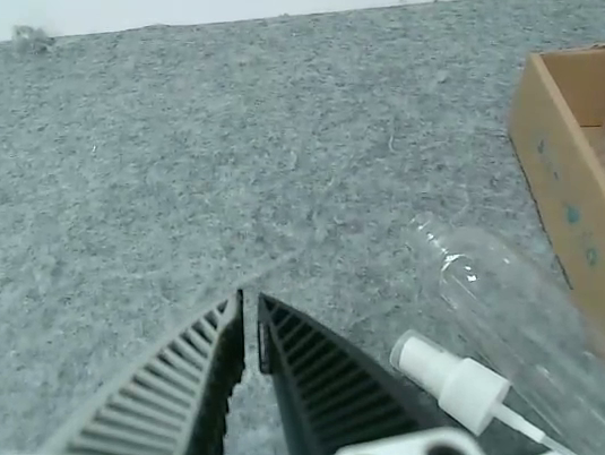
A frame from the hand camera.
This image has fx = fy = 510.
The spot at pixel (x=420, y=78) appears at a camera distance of 29.2cm.
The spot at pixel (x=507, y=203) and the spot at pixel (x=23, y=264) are 22.5cm apart.
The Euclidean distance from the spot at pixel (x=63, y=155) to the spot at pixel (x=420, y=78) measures 20.3cm.
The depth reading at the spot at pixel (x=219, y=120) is 28.8cm.
